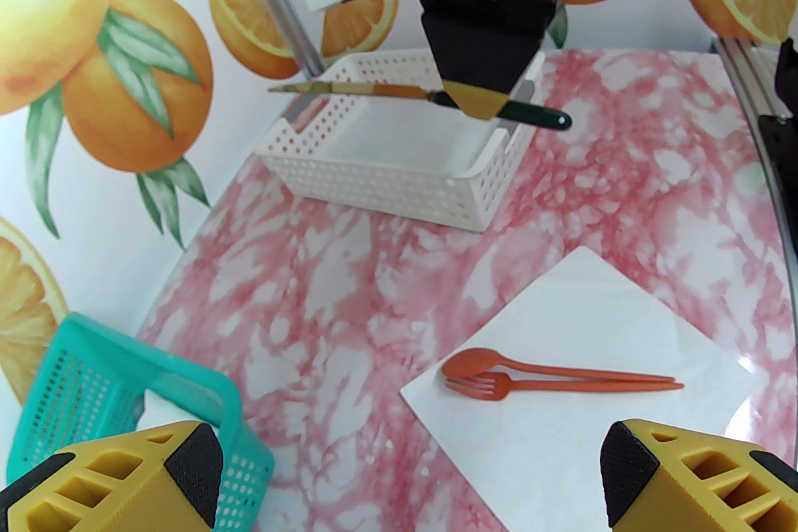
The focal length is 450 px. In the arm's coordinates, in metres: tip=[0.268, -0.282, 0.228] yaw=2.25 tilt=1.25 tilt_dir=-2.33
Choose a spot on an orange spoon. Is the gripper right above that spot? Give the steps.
Orange spoon: pixel (467, 363)
Spot straight below the gripper: (511, 515)
Offset right in the image ≈ -0.015 m
Offset up in the image ≈ 0.114 m
Image right, in the arm's axes = (cos(yaw), sin(yaw)) = (cos(2.25), sin(2.25)) = (-0.628, 0.778)
Image up, in the arm's axes = (-sin(yaw), cos(yaw)) = (-0.778, -0.628)
Move = offset right × image right + offset up × image up = -0.015 × (-0.628, 0.778) + 0.114 × (-0.778, -0.628) = (-0.079, -0.083) m
New position = tip + move = (0.268, -0.282) + (-0.079, -0.083) = (0.189, -0.365) m
Length of the move = √((-0.079)² + (-0.083)²) = 0.115 m
Lined up (within 0.02 m)? 0.115 ≥ 0.02, so no
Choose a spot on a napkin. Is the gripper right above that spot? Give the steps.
Napkin: pixel (528, 451)
Spot straight below the gripper: (511, 515)
Offset right in the image ≈ 0.017 m
Offset up in the image ≈ 0.044 m
Image right, in the arm's axes = (cos(yaw), sin(yaw)) = (cos(2.25), sin(2.25)) = (-0.628, 0.778)
Image up, in the arm's axes = (-sin(yaw), cos(yaw)) = (-0.778, -0.628)
Move = offset right × image right + offset up × image up = 0.017 × (-0.628, 0.778) + 0.044 × (-0.778, -0.628) = (-0.045, -0.014) m
New position = tip + move = (0.268, -0.282) + (-0.045, -0.014) = (0.223, -0.296) m
Length of the move = √((-0.045)² + (-0.014)²) = 0.047 m
Lined up (within 0.02 m)? 0.047 ≥ 0.02, so no
